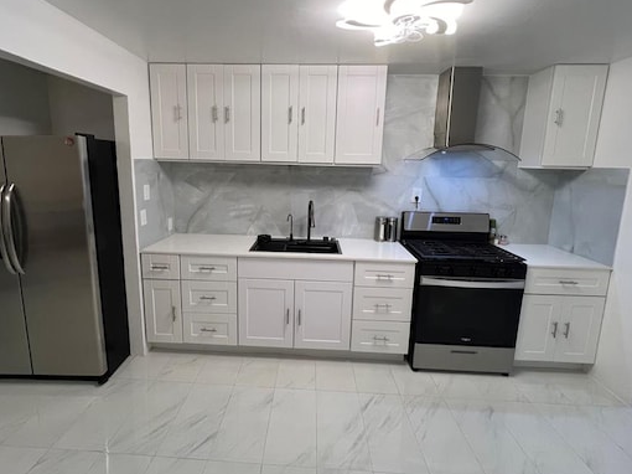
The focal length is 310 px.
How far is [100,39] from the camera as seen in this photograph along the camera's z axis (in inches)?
72.3

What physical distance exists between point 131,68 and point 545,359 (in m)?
3.96

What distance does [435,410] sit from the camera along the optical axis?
2.27m

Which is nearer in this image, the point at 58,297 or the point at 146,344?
the point at 58,297

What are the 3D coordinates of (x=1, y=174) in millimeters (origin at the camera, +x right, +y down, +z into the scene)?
(-2058, -413, 1865)

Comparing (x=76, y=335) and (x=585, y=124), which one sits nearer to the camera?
(x=76, y=335)

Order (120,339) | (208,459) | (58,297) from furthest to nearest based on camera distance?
1. (120,339)
2. (58,297)
3. (208,459)

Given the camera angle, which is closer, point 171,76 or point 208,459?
point 208,459

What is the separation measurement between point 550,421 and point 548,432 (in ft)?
0.42

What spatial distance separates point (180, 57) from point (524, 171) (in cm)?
319

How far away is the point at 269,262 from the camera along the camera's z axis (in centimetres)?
252

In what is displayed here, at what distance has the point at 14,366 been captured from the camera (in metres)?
2.19

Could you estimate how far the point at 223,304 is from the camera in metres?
2.59

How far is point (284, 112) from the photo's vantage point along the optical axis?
253cm

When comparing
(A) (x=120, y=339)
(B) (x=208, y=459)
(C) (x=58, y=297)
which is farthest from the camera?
(A) (x=120, y=339)

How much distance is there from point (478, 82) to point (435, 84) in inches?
14.9

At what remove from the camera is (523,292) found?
254 cm

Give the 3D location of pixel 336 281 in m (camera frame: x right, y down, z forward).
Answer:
(0.15, 0.34, 2.55)

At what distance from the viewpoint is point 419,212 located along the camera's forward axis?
9.77 ft

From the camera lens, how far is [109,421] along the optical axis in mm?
1975

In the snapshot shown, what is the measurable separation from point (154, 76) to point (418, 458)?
10.7 ft

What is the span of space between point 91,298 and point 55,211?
65cm

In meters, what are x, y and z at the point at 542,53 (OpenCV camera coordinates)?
(1.61, -1.33, 2.25)
